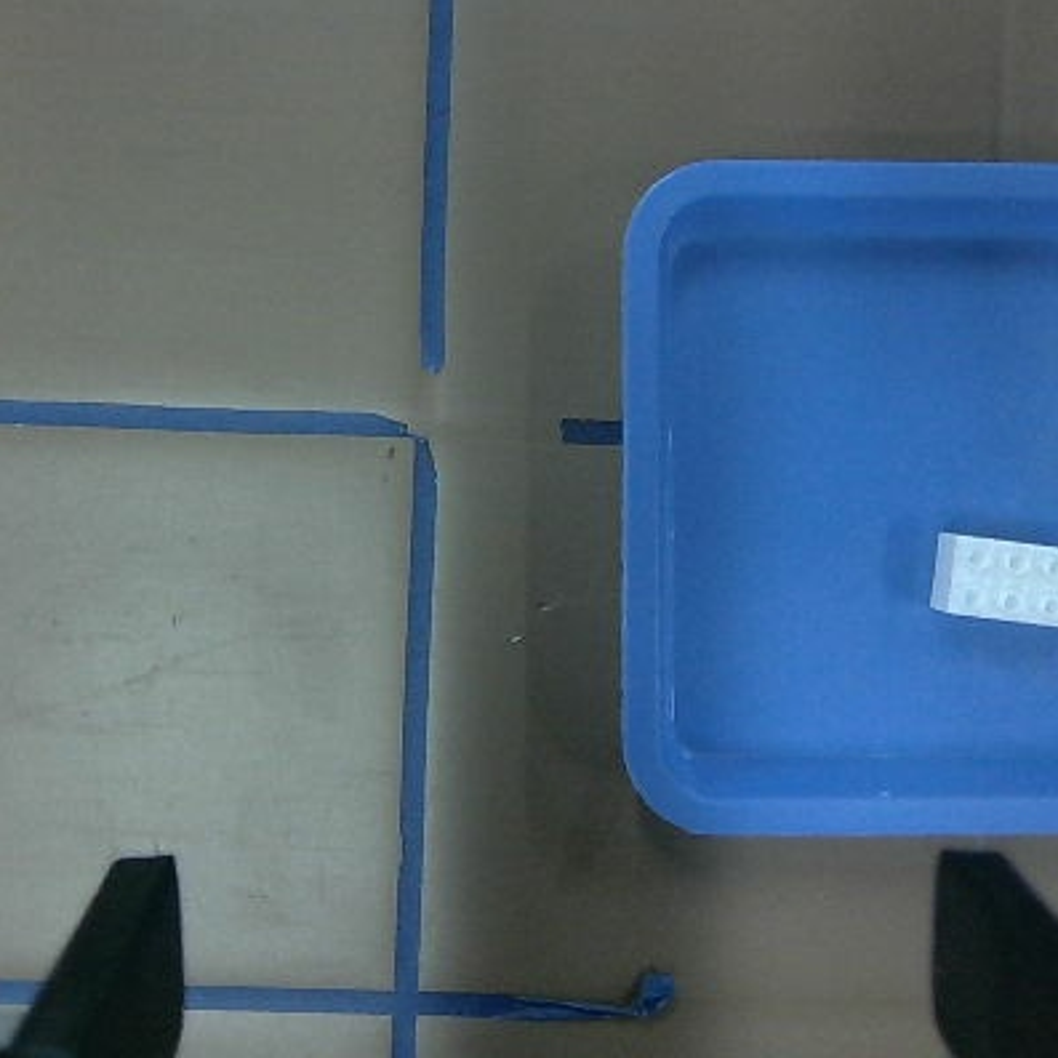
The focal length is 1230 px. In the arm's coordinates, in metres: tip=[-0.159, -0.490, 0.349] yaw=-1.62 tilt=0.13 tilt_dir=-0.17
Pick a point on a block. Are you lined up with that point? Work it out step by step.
Block: at (1003, 579)
Going straight down, the gripper lands at: (487, 575)
Gap right in the picture ≈ 0.207 m
Gap up in the picture ≈ -0.003 m
Picture right, in the arm's axes = (cos(yaw), sin(yaw)) = (cos(-1.62), sin(-1.62)) = (-0.049, -0.999)
Picture up, in the arm's axes = (-sin(yaw), cos(yaw)) = (0.999, -0.049)
Move = gap right · picture right + gap up · picture up = 0.207 · (-0.049, -0.999) + (-0.003) · (0.999, -0.049) = (-0.013, -0.207) m
Goal = tip + move = (-0.159, -0.490) + (-0.013, -0.207) = (-0.172, -0.697) m
Length of the move = √((-0.013)² + (-0.207)²) = 0.207 m
Lined up (within 0.02 m)? 0.207 ≥ 0.02, so no
